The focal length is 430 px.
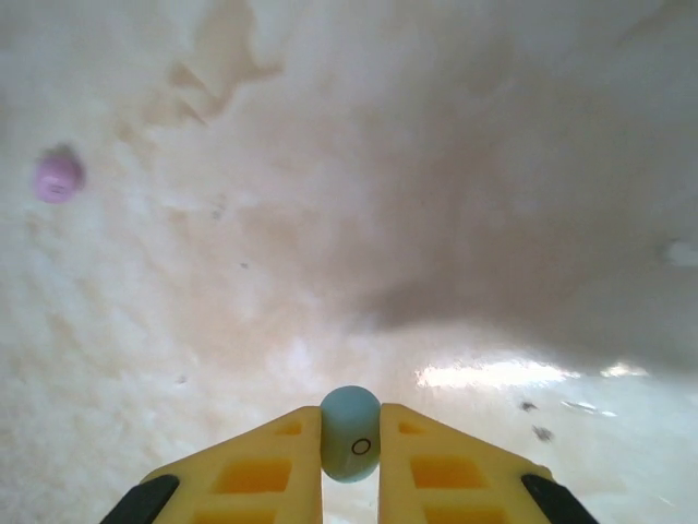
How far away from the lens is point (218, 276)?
154 millimetres

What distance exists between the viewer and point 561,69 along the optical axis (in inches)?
3.38

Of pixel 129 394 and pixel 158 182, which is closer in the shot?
pixel 158 182

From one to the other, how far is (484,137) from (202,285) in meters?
0.112

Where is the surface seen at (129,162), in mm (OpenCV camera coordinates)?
(-82, -39, 159)

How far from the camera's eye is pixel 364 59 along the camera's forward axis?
105 mm

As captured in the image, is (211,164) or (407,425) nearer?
(407,425)

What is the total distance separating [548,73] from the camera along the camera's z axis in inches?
3.43

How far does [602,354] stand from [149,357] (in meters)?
0.177

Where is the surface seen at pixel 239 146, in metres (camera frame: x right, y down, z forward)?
(-0.034, -0.037, 0.132)

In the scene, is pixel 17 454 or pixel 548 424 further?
pixel 17 454

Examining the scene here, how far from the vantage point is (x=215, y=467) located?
67mm

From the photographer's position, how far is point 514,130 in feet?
0.307

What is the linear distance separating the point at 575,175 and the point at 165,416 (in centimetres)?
19.6

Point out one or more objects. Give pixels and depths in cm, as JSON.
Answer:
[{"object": "light blue earbud", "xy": [349, 429], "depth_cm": 8.8}, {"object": "pink-purple earbud", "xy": [58, 176], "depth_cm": 16.9}]

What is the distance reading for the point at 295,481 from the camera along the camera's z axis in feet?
0.205

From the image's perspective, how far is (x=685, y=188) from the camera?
0.268 ft

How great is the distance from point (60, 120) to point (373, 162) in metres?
0.142
